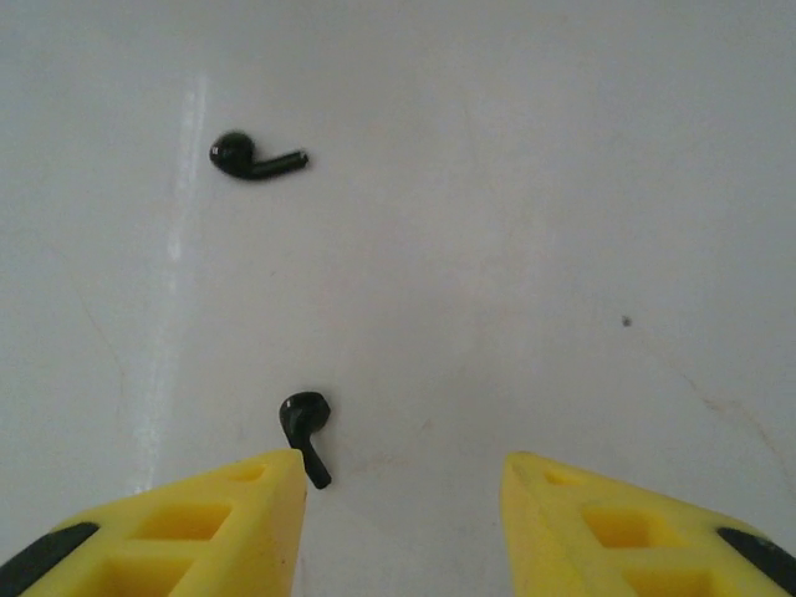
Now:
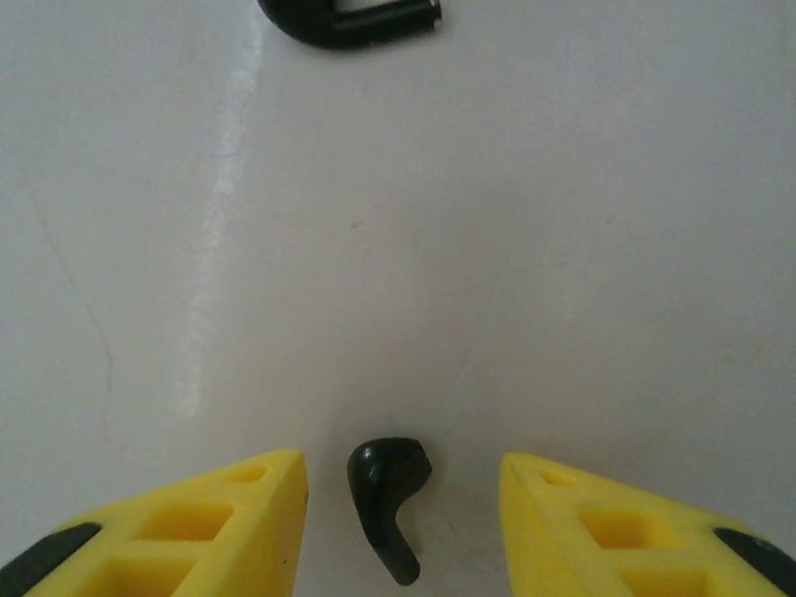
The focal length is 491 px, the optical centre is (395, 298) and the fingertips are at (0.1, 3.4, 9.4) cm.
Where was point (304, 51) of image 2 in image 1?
[236, 183]
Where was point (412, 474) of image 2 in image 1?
[318, 414]
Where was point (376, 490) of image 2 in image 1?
[299, 427]
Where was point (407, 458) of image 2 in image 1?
[313, 404]
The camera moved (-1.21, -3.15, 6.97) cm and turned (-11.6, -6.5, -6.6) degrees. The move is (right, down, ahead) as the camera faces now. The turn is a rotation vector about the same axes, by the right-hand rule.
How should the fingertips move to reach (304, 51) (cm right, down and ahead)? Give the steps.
Match in image 1: (236, 183)
Lens distortion: small
Corrected for the turn = (236, 183) rotated by (11.6, 6.5, 6.6) degrees = (307, 61)
Parallax in y = 61 - 51 = 10 px
Pixels from centre = 61 - 298 = -237 px
Depth = (focal length * move down - pixels from centre * move ahead) / parallax = (491 * (-3.15) - (-237) * 6.97) / 10 = (-1546.65 - (-1651.89)) / 10 = 105.24 / 10 = 10.5 cm
Right of the camera = (x - centre x) * depth / focal length = (304 - 395) * 10.5 / 491 = -1.9 cm
Down from the camera = (y - centre y) * depth / focal length = (51 - 298) * 10.5 / 491 = -5.3 cm
From the fingertips = (right, down, depth) - fingertips = (-1.9, -5.3, 10.5) - (0.1, 3.4, 9.4) = (-2.0, -8.7, 1.1) cm
Between the fingers? no
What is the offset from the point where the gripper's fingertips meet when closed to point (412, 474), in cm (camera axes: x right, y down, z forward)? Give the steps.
Match in image 1: (318, 414)
Lens distortion: small
Corrected for the turn = (318, 414) rotated by (11.6, 6.5, 6.6) degrees = (369, 306)
Parallax in y = 306 - 474 = -168 px
Pixels from centre = 306 - 298 = 8 px
Depth = (focal length * move down - pixels from centre * move ahead) / parallax = (491 * (-3.15) - 8 * 6.97) / (-168) = (-1546.65 - 55.76) / (-168) = -1602.41 / (-168) = 9.5 cm
Right of the camera = (x - centre x) * depth / focal length = (412 - 395) * 9.5 / 491 = 0.3 cm
Down from the camera = (y - centre y) * depth / focal length = (474 - 298) * 9.5 / 491 = 3.4 cm
From the fingertips = (right, down, depth) - fingertips = (0.3, 3.4, 9.5) - (0.1, 3.4, 9.4) = (0.2, 0.0, 0.1) cm
Between the fingers? yes
